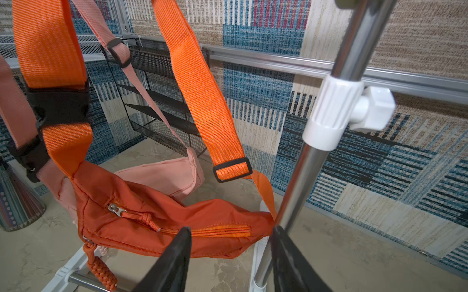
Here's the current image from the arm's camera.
Prompt: The orange bag at pixel (130,218), relative to the gripper: left side or right side?
Response: Pretty sure it's left.

Prompt: After going 20 centimetres forward, am I still short of the orange bag at pixel (130,218)? Yes or no?
Response: No

